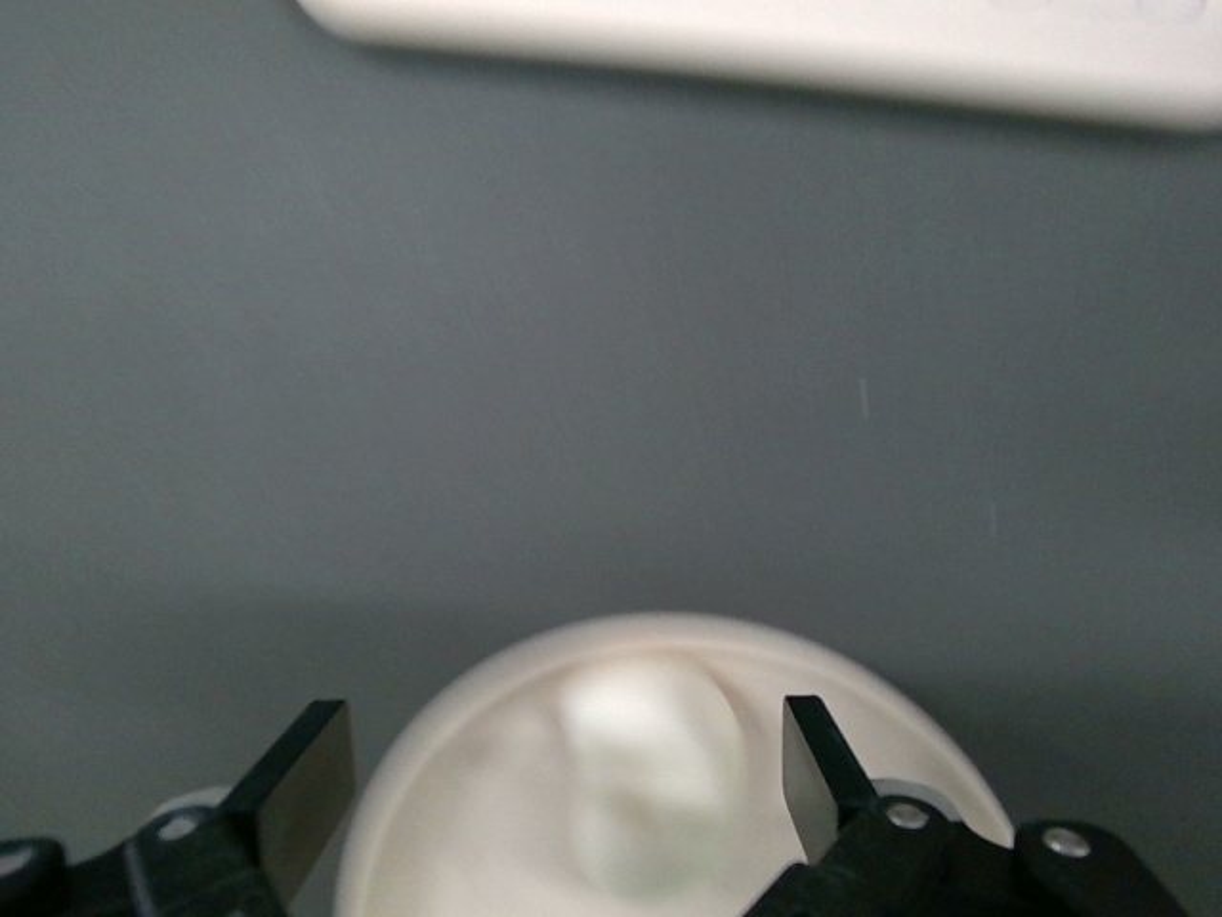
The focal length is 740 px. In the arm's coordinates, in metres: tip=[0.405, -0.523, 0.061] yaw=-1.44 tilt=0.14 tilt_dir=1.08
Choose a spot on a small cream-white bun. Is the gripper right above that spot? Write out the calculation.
Small cream-white bun: at (650, 774)
Going straight down, the gripper lands at: (606, 671)
Error right in the picture: about 0.013 m
Error up in the picture: about -0.032 m
Picture right, in the arm's axes = (cos(yaw), sin(yaw)) = (cos(-1.44), sin(-1.44)) = (0.130, -0.991)
Picture up, in the arm's axes = (-sin(yaw), cos(yaw)) = (0.991, 0.130)
Move = error right * picture right + error up * picture up = 0.013 * (0.130, -0.991) + (-0.032) * (0.991, 0.130) = (-0.030, -0.017) m
Target = tip + move = (0.405, -0.523) + (-0.030, -0.017) = (0.375, -0.540) m
Length of the move = sqrt((-0.030)^2 + (-0.017)^2) = 0.034 m
Lined up (within 0.02 m)? 0.034 >= 0.02, so no
